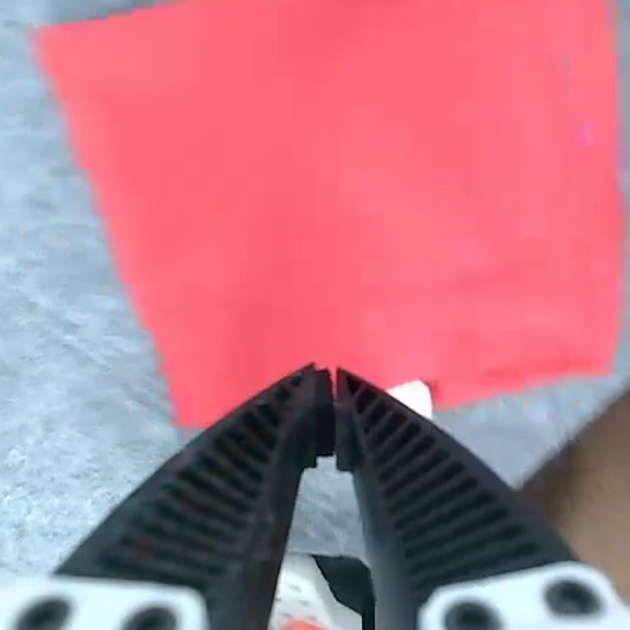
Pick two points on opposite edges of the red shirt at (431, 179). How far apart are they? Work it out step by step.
Physical size ≈ 18.2 cm
Opposite edges: (102, 207), (620, 164)
Size in pixels = √((620 − 102)² + (207 − 164)²) = 520 px
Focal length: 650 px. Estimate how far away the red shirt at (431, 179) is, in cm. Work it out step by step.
Depth = focal length × physical size / size in pixels = 650 × 18.2 / 520 = 22.8 cm
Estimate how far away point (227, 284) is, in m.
0.24
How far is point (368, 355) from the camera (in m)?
0.25
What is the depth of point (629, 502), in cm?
35.6
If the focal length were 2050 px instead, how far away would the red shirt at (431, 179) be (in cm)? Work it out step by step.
Depth = focal length × physical size / size in pixels = 2050 × 18.2 / 520 = 71.8 cm
